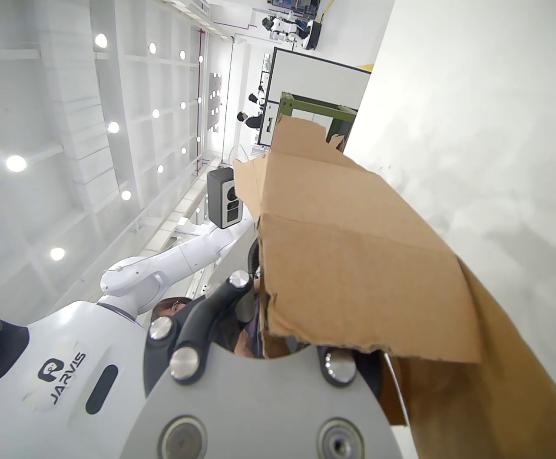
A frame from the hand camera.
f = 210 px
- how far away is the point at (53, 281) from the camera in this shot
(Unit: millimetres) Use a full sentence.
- From where the picture was taken, the point at (53, 281) is about 3620 mm away.
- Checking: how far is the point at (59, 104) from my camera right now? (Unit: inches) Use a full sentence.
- From the lens, the point at (59, 104) is about 133.9 in away.
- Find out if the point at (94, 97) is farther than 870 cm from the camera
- no
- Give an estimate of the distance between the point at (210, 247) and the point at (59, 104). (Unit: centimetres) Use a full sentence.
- As the crow flies, the point at (210, 247) to the point at (59, 104) is 507.9 cm.
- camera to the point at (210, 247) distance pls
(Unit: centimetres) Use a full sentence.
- In this image, the depth of the point at (210, 247) is roughly 53.8 cm.
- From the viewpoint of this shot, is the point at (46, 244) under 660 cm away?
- yes
